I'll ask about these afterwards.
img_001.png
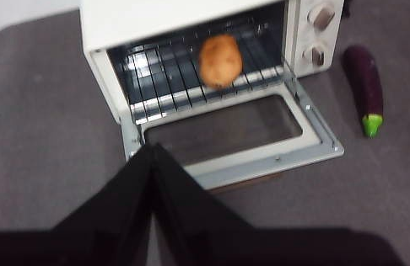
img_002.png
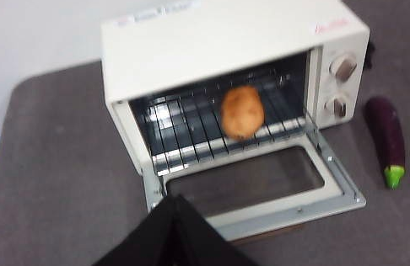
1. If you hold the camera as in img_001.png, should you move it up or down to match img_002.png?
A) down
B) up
B)
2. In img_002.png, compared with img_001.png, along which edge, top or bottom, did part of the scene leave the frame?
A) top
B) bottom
B)
